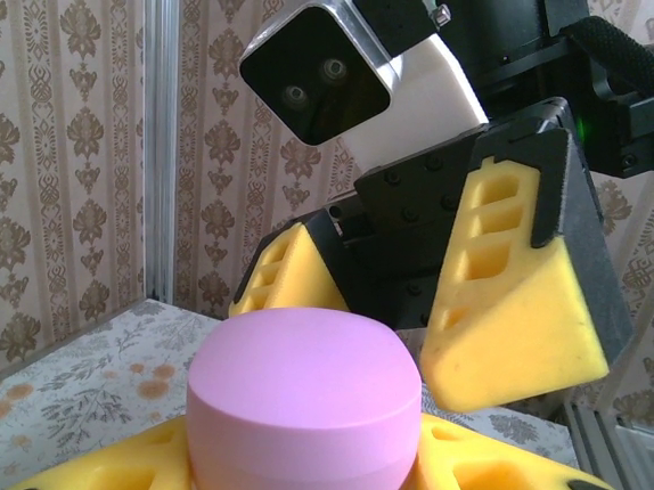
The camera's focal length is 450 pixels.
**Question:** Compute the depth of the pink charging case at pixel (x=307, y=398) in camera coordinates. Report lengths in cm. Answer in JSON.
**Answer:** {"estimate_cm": 6.4}

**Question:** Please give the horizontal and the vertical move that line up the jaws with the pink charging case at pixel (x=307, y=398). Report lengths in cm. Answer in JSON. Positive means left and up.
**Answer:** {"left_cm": 0.0, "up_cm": 2.8}

